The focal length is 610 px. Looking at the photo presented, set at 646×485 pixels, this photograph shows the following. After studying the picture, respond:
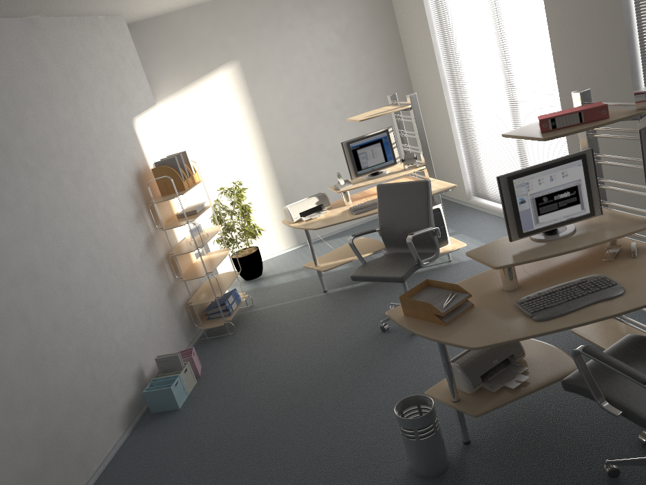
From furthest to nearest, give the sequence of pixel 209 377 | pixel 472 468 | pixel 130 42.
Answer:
pixel 130 42
pixel 209 377
pixel 472 468

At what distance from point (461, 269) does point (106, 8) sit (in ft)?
12.4

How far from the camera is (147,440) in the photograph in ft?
14.1

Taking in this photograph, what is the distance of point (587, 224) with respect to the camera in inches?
134

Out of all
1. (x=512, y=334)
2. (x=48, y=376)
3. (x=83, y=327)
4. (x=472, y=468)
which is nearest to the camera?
(x=512, y=334)

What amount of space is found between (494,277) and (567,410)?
2.68 feet

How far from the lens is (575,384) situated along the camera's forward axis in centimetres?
268

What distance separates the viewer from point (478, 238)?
6.14 m

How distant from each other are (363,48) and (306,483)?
17.6 ft

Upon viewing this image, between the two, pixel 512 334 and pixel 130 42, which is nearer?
pixel 512 334

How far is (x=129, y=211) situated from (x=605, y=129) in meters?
3.66

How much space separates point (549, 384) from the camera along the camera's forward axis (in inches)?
125

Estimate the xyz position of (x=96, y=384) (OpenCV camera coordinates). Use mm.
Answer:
(-1596, 1004, 4275)

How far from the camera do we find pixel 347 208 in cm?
578

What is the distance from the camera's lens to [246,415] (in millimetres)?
4243

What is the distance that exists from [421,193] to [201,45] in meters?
3.47

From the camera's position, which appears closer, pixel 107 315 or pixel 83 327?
pixel 83 327

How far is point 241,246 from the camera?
22.0 ft

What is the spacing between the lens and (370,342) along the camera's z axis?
4.73 m

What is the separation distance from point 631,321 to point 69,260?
371 cm

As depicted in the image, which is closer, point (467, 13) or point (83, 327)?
point (83, 327)

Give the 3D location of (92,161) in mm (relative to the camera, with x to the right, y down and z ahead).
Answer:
(-1816, -638, 4796)

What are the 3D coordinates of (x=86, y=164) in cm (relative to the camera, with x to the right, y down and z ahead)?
(-183, -60, 471)
